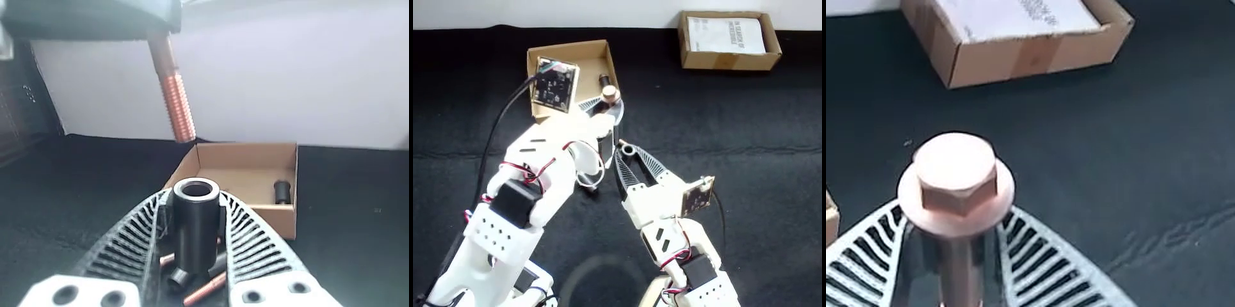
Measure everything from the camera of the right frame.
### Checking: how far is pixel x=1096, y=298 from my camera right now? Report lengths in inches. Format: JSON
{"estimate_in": 3.7}

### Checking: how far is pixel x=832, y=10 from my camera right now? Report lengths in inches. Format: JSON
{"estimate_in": 18.9}

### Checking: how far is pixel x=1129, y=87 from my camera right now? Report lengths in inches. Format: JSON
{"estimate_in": 21.9}

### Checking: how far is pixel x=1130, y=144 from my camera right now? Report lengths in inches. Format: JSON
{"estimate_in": 19.7}

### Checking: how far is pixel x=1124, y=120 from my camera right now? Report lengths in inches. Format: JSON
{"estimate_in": 20.5}

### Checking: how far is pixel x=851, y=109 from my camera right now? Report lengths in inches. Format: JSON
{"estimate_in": 16.0}

